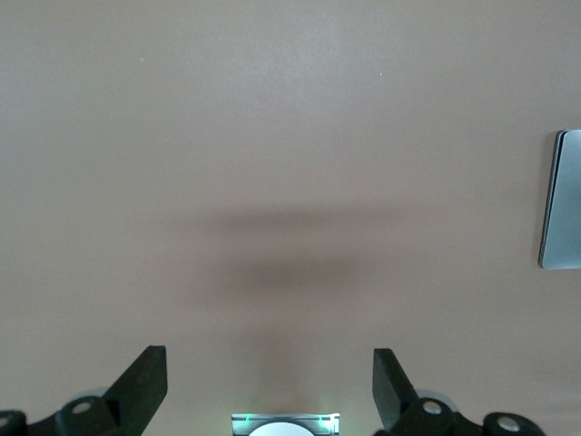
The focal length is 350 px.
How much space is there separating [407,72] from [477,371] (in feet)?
1.64

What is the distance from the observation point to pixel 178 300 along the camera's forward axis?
0.57m

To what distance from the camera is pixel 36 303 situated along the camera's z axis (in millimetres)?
582

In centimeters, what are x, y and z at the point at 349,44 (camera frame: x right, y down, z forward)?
(7.6, -23.9, 47.0)

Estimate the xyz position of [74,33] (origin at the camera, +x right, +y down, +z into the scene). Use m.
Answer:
(-0.297, -0.257, 0.474)

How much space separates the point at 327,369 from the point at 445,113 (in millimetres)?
447

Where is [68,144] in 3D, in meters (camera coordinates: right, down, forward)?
(-0.331, -0.113, 0.513)

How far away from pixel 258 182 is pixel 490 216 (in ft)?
1.16

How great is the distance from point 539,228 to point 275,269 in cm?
40.8

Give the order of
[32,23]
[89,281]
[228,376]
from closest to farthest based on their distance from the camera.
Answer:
[32,23], [89,281], [228,376]

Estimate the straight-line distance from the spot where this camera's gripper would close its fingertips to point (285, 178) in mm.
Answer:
376

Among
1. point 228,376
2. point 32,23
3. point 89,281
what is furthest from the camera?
point 228,376

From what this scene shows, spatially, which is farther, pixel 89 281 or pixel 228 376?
pixel 228 376

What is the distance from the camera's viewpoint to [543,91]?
47.9cm

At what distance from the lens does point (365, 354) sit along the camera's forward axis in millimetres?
591

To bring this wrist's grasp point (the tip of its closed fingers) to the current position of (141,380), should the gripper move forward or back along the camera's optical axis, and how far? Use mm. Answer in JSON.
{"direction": "back", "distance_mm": 40}

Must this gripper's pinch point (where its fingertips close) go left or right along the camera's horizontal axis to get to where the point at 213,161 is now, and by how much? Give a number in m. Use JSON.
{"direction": "left", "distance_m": 0.106}

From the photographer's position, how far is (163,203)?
53.2 cm

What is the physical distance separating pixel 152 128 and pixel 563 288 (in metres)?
0.68

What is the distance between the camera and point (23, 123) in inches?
19.94

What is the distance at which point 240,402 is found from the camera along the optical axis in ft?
2.04

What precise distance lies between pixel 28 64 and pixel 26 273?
0.32m

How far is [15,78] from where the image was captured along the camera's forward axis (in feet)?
1.61

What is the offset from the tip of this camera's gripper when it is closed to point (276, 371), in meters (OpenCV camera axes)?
(-0.019, 0.194, 0.439)

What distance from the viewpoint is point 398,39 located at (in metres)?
0.47

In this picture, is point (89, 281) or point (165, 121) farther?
point (89, 281)
